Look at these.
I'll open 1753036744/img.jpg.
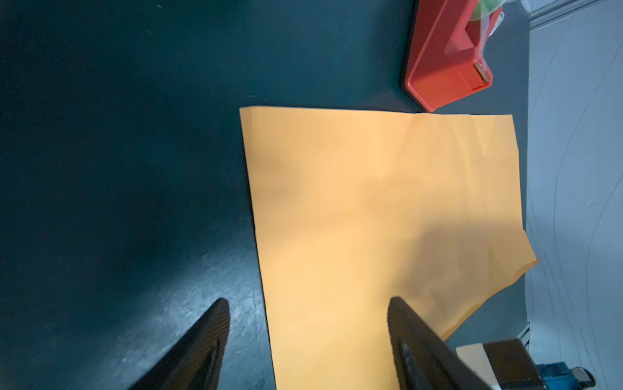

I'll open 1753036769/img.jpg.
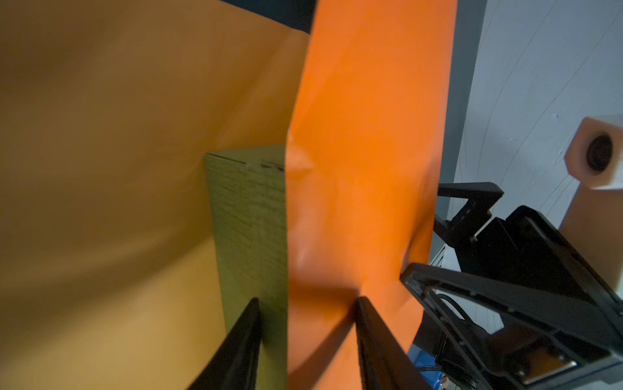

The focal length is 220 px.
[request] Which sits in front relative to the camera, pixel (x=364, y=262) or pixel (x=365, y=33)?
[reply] Pixel (x=365, y=33)
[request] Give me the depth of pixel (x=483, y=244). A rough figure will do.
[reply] 201mm
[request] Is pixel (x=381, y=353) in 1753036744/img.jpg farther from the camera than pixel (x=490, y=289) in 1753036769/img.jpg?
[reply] Yep
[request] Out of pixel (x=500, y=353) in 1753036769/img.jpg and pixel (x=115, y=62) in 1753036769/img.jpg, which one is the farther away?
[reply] Pixel (x=500, y=353) in 1753036769/img.jpg
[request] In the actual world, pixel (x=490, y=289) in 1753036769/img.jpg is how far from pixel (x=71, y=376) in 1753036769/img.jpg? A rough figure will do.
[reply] 193mm
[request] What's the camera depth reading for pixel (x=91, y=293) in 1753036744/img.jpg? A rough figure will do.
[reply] 99mm
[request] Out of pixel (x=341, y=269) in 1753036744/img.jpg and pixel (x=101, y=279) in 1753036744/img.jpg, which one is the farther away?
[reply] Pixel (x=341, y=269) in 1753036744/img.jpg
